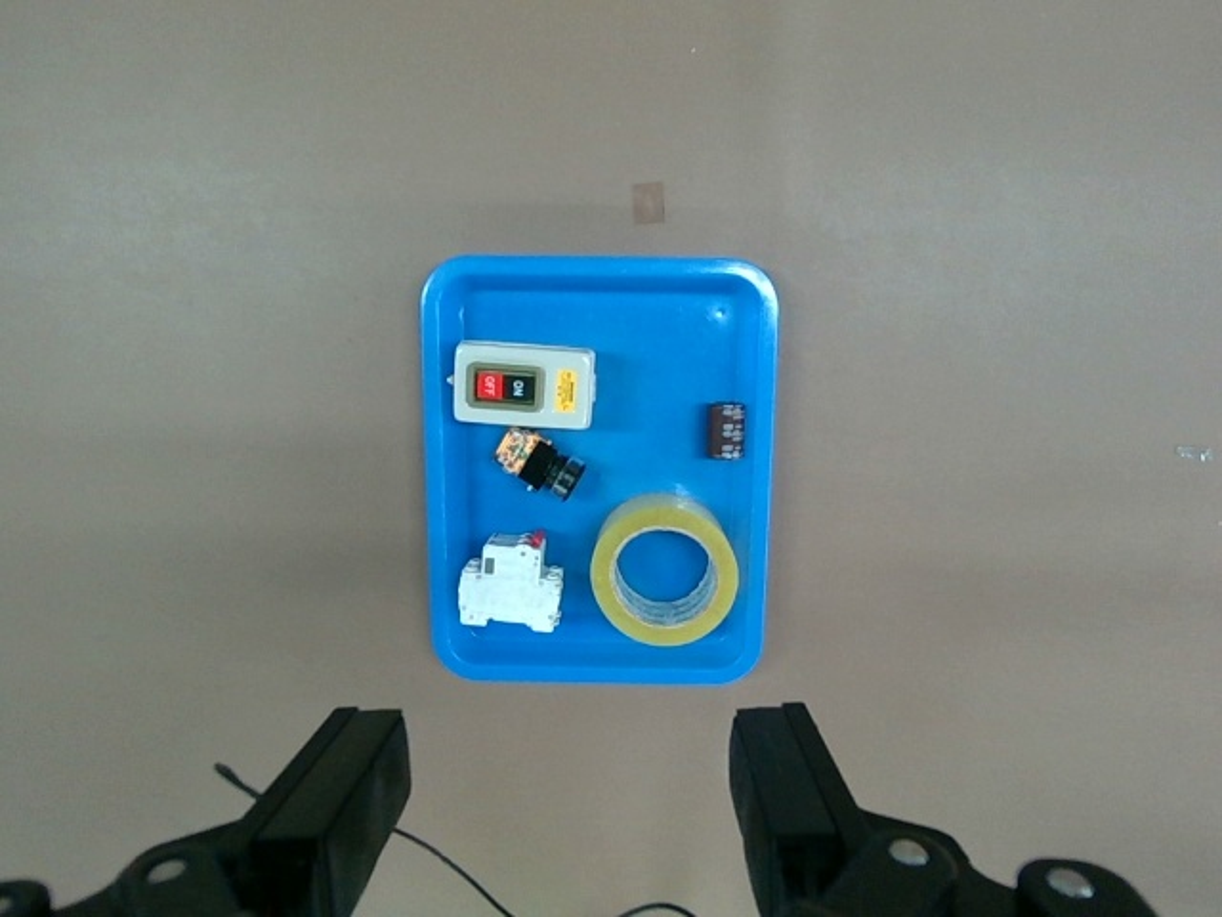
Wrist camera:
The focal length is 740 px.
Q: How far is the blue tray at (650, 363) from where the picture was taken in centimetres?
A: 57 cm
Q: distance from camera to the tape at (606, 572) in centimetres?
A: 55 cm
Q: How wide does the tape at (606, 572) measure in centimetres?
A: 11 cm
Q: how far apart the tape at (606, 572) and the blue tray at (650, 363)
(Unit: centimetres)
A: 16 cm
